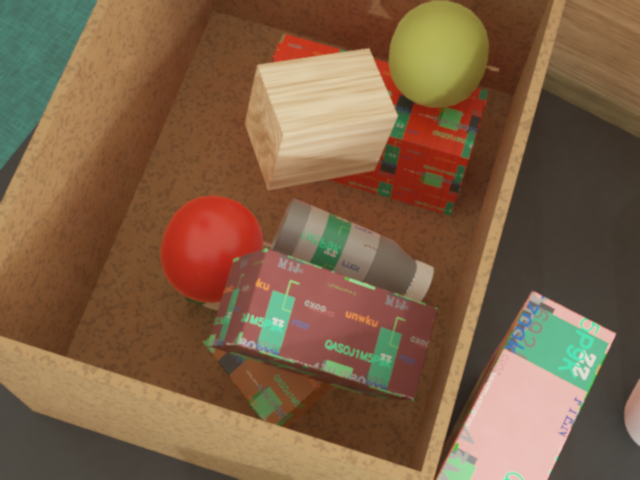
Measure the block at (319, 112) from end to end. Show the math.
Actual span ≈ 9.1 cm
Opposite edges: (309, 57), (332, 177)
Span in the image = √((332 - 309)² + (177 - 57)²) = 122 px
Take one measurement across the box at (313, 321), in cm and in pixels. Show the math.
Actual span ≈ 14.0 cm
Opposite edges: (224, 293), (425, 356)
Span in the image = √((425 - 224)² + (356 - 293)²) = 211 px
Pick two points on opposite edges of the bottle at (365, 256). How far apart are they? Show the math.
Actual span ≈ 12.2 cm
Opposite edges: (280, 223), (429, 282)
Span in the image = √((429 - 280)² + (282 - 223)²) = 160 px
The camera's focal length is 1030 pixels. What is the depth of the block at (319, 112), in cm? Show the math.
Depth = focal length × actual span / span in the image = 1030 × 9.1 / 122 = 76.8 cm
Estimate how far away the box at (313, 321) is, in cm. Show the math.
Depth = focal length × actual span / span in the image = 1030 × 14.0 / 211 = 68.3 cm
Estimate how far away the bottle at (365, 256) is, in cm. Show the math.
Depth = focal length × actual span / span in the image = 1030 × 12.2 / 160 = 78.5 cm
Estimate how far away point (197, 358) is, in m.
0.82
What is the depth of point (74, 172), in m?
0.72
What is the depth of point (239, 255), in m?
0.72
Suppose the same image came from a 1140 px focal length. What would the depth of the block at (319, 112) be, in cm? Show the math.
Depth = focal length × actual span / span in the image = 1140 × 9.1 / 122 = 85.0 cm
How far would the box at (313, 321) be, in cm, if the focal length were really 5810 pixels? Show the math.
Depth = focal length × actual span / span in the image = 5810 × 14.0 / 211 = 385.5 cm
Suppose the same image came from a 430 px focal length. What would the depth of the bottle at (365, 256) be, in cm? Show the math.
Depth = focal length × actual span / span in the image = 430 × 12.2 / 160 = 32.8 cm
